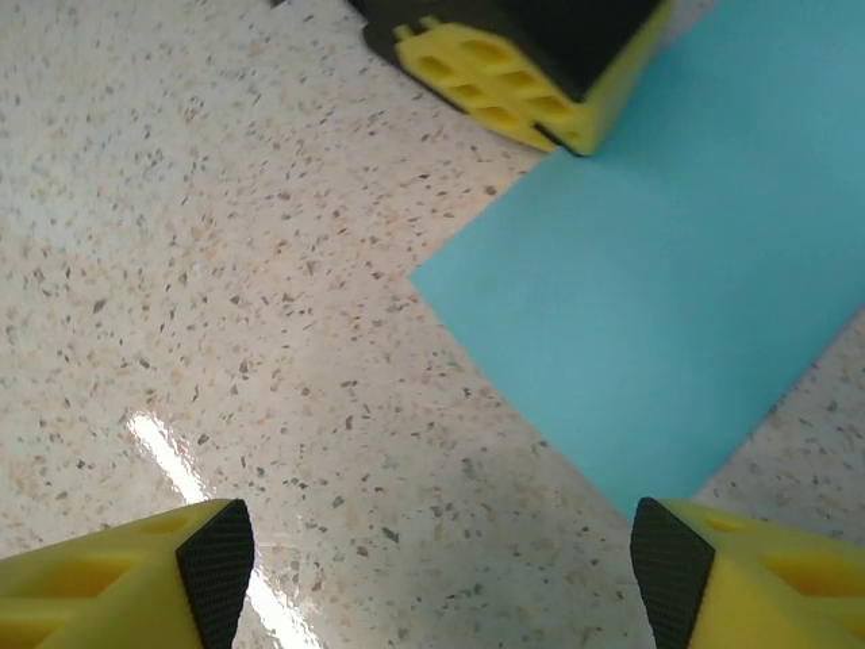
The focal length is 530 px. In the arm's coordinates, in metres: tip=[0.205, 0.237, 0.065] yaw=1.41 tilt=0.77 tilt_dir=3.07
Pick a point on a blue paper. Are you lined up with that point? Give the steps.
Blue paper: at (653, 284)
Going straight down, the gripper lands at: (459, 516)
Offset right in the image ≈ 0.060 m
Offset up in the image ≈ 0.066 m
Image right, in the arm's axes = (cos(yaw), sin(yaw)) = (cos(1.41), sin(1.41)) = (0.160, 0.987)
Image up, in the arm's axes = (-sin(yaw), cos(yaw)) = (-0.987, 0.160)
Move = offset right × image right + offset up × image up = 0.060 × (0.160, 0.987) + 0.066 × (-0.987, 0.160) = (-0.056, 0.070) m
Goal = tip + move = (0.205, 0.237) + (-0.056, 0.070) = (0.149, 0.307) m
Length of the move = √((-0.056)² + 0.070²) = 0.090 m
Lined up (within 0.02 m)? 0.090 ≥ 0.02, so no
